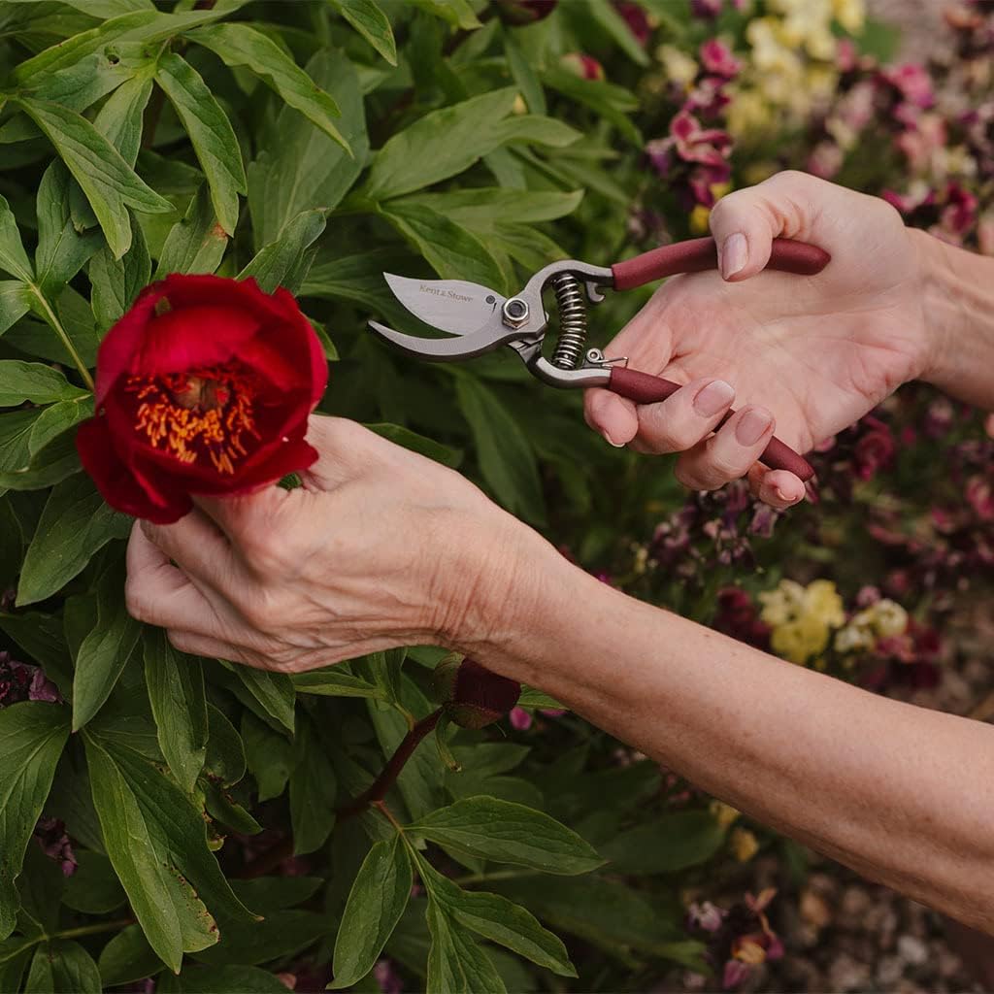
### Along the viewing direction, how far away is the green leaf @ column 159, row 852? Round it. Write numbers in words.
Seventy-six centimetres.

### what length is the curved steel blade @ column 448, row 345
Round it. Write numbers in words.
Six centimetres.

### Quick one: is the metal spring under 3 centimetres wide? Answer yes or no.
Yes.

### Give me the longest visible dimension of the pruning shears. Round it. Write numbers in words.
Twenty centimetres.

### Tell me the actual length of the green leaf @ column 159, row 852. Round it. Write numbers in words.
Ten centimetres.

